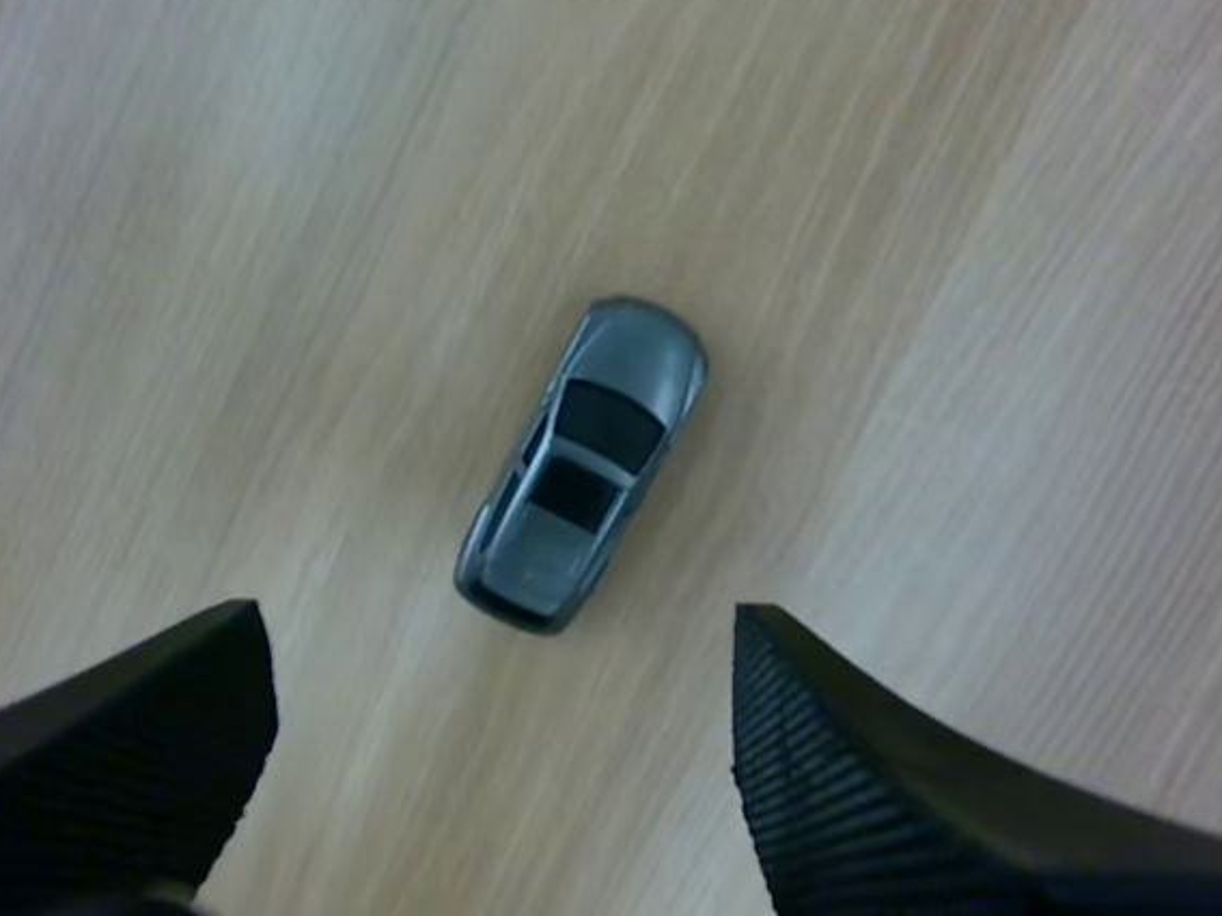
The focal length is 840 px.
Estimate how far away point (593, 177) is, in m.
0.17
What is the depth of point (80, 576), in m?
0.18
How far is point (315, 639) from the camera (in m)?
0.18
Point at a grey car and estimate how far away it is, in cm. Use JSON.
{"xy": [580, 470], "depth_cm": 15.6}
